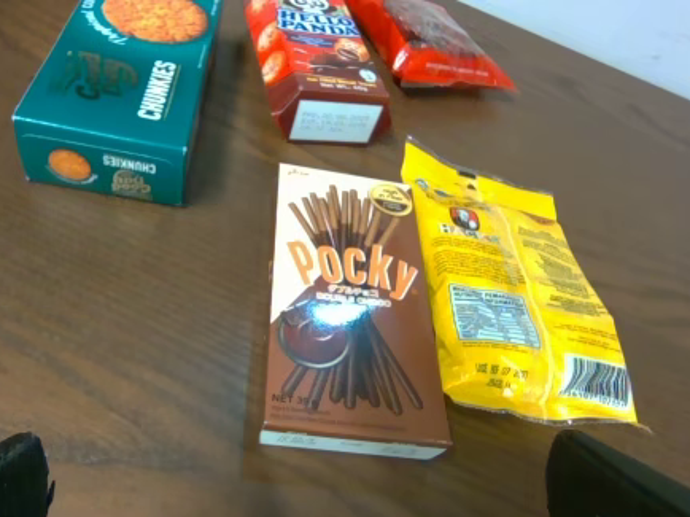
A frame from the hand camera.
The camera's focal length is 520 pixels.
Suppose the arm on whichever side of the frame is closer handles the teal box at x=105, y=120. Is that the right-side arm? no
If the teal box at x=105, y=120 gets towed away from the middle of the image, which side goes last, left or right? right
